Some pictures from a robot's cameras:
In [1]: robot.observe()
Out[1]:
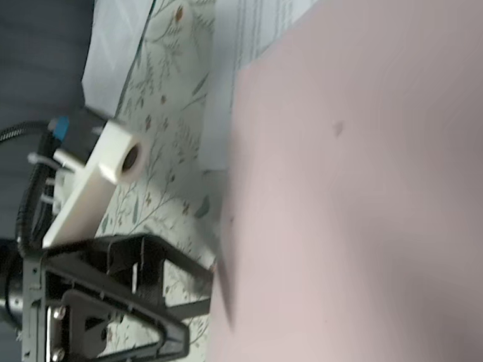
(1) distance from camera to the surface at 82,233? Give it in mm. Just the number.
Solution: 264
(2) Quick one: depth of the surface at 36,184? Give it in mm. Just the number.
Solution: 256
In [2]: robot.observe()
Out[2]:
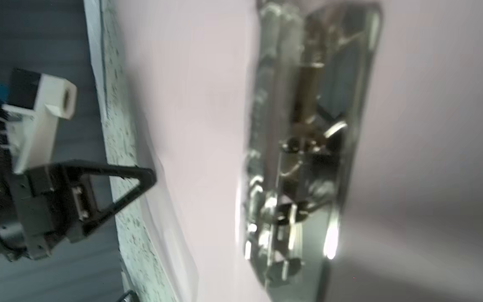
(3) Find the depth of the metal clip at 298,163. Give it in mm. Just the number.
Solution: 96
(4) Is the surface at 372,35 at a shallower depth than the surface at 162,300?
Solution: Yes.
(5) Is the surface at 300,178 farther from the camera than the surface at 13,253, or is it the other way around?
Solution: surface at 13,253
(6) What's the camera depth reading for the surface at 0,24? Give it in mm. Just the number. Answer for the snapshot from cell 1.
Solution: 647
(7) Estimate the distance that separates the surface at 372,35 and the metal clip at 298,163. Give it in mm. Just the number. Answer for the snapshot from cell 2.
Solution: 42
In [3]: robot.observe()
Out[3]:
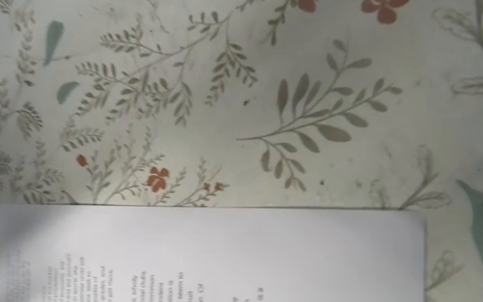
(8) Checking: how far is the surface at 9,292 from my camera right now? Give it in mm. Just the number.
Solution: 248
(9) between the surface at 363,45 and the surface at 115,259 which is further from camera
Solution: surface at 115,259
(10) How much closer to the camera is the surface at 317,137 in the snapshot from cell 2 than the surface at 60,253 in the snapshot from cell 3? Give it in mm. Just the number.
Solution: 142
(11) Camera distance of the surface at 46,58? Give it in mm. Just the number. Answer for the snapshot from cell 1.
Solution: 693
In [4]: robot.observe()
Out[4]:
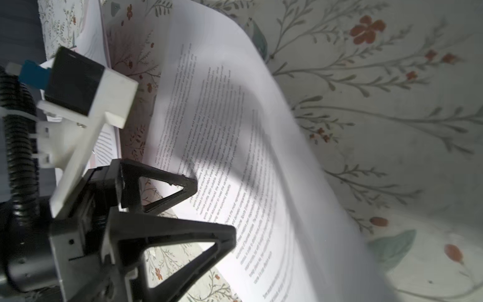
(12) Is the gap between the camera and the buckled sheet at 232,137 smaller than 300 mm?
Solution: Yes.
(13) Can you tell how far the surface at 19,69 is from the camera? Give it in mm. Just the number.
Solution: 104
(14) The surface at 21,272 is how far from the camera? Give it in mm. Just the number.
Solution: 103
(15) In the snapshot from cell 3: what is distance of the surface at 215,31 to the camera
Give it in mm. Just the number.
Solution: 199
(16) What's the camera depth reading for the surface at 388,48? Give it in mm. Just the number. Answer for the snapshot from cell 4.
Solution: 125
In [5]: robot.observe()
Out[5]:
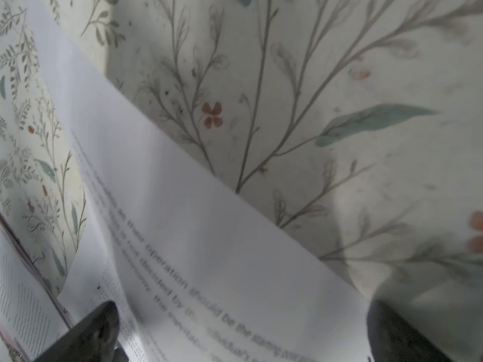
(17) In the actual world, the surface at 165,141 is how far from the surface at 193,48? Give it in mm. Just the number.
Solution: 45
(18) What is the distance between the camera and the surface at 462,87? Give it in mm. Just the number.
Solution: 66
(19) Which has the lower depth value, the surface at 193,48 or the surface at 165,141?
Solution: surface at 193,48
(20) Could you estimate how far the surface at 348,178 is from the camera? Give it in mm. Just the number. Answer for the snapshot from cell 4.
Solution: 142
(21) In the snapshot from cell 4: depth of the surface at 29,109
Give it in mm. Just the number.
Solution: 108
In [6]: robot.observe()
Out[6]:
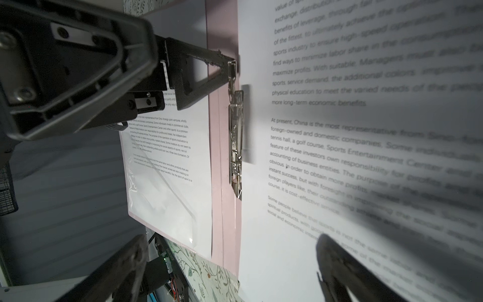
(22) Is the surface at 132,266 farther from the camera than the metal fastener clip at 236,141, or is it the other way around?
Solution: metal fastener clip at 236,141
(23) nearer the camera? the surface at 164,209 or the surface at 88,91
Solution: surface at 88,91
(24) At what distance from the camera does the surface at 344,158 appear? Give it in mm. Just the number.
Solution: 105
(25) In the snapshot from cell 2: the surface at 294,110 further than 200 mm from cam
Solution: No.
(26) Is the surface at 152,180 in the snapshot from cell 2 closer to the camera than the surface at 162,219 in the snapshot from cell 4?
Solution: No.
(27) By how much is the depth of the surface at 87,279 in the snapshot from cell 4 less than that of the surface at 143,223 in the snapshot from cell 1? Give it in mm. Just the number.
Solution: 343
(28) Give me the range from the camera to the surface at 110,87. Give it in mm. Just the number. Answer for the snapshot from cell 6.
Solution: 74
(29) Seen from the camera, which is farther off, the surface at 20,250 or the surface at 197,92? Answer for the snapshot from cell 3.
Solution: surface at 20,250
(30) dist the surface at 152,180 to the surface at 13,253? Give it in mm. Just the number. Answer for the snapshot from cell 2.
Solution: 136
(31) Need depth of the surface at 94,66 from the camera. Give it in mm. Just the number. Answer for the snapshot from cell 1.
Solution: 650
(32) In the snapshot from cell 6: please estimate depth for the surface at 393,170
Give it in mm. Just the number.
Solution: 88
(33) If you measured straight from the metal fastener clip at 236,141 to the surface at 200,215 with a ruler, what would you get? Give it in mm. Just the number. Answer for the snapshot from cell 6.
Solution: 136
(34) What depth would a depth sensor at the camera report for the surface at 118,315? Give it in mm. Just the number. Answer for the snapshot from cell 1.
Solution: 216
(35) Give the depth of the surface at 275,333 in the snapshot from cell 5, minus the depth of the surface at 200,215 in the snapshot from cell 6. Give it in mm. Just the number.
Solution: -120
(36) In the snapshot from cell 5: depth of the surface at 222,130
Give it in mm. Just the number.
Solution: 110
